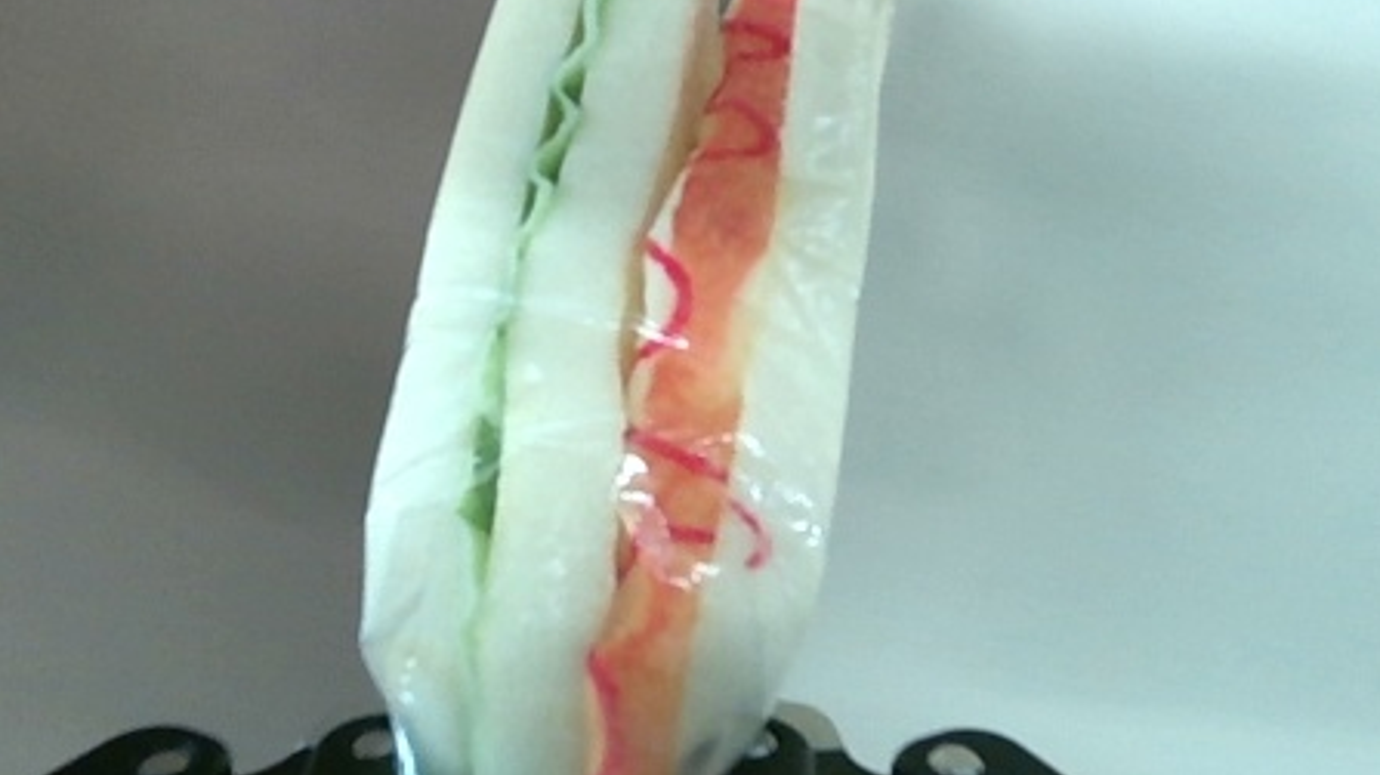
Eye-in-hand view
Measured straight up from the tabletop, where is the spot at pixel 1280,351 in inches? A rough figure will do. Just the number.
0

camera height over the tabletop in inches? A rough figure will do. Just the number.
10

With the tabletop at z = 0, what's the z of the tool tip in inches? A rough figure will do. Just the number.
4

